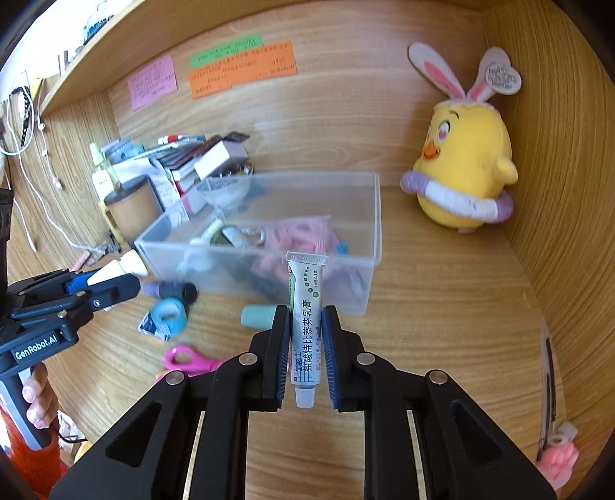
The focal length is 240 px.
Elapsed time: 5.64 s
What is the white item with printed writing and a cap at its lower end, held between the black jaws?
Tube
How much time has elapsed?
5.64 s
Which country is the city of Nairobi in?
Nairobi is in Kenya.
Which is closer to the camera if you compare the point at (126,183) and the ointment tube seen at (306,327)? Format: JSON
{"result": "ointment tube seen at (306,327)"}
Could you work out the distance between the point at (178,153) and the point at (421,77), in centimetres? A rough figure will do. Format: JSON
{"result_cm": 41}
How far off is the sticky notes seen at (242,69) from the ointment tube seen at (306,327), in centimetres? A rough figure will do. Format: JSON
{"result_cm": 41}
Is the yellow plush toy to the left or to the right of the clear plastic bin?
Right
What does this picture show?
A black gripper holds a white tube over a wooden desk with a clear plastic bin, a yellow plush toy with bunny ears and assorted small items, while another gripper is held by a hand at the left.
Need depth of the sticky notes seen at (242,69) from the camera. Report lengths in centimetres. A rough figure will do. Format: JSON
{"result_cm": 30}
